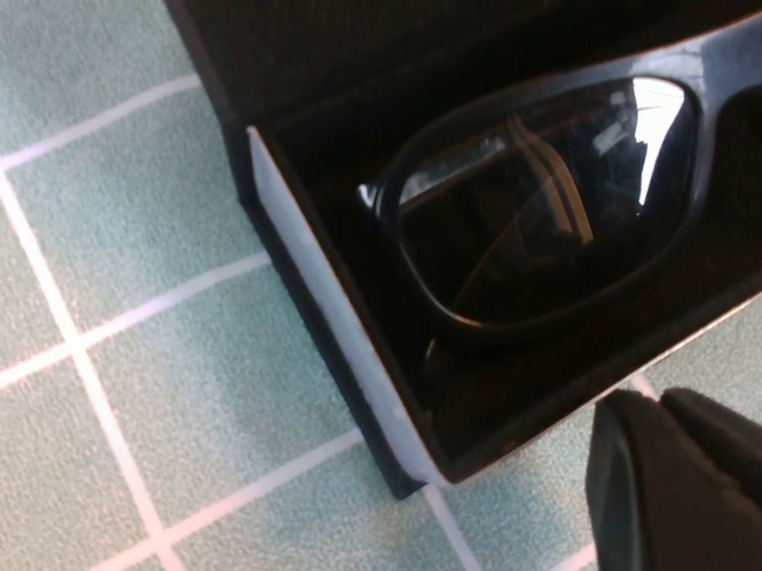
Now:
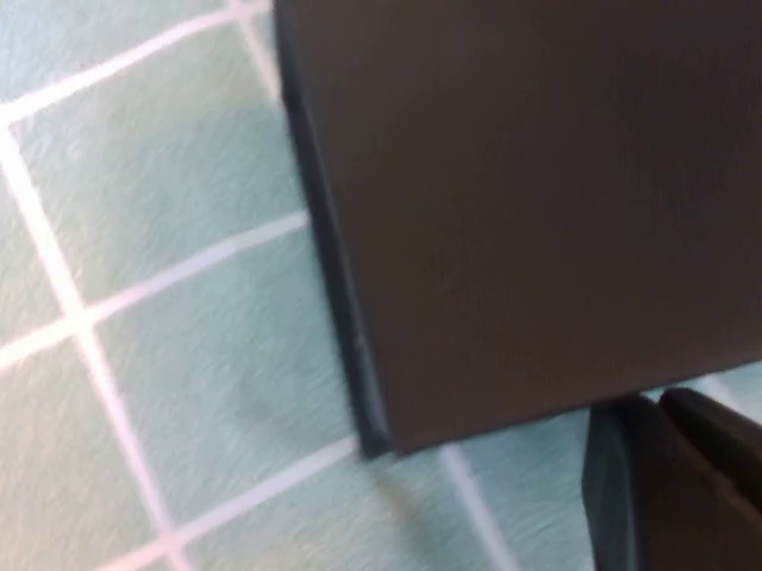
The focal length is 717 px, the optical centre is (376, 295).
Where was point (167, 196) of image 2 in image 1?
[153, 235]
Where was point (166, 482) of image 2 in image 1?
[154, 488]
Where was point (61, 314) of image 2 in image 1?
[58, 340]
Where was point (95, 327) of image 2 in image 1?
[89, 351]
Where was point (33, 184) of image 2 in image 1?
[31, 225]
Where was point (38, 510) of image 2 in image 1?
[38, 517]
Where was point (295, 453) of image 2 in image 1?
[270, 460]
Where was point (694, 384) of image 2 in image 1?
hidden
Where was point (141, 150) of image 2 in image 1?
[129, 194]
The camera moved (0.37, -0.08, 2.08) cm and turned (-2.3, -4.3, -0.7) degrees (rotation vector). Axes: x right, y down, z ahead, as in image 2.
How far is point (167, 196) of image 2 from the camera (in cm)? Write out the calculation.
Same point in image 1: (153, 235)
Lens distortion: small
Without the rotation = (153, 235) rotated by (2.3, 4.3, 0.7) degrees = (211, 205)
Parallax in x = 211 - 167 = 44 px
Pixels from centre = 211 - 376 = -165 px
Depth = (focal length · move right - pixels from centre · move ahead) / parallax = (717 · 0.37 - (-165) · 2.08) / 44 = (265.29 - (-343.2)) / 44 = 608.49 / 44 = 13.8 cm
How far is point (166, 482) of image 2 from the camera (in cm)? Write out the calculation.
Same point in image 1: (154, 488)
Lens distortion: small
Without the rotation = (154, 488) rotated by (2.3, 4.3, 0.7) degrees = (212, 452)
Parallax in x = 212 - 166 = 46 px
Pixels from centre = 212 - 376 = -164 px
Depth = (focal length · move right - pixels from centre · move ahead) / parallax = (717 · 0.37 - (-164) · 2.08) / 46 = (265.29 - (-341.12)) / 46 = 606.41 / 46 = 13.2 cm
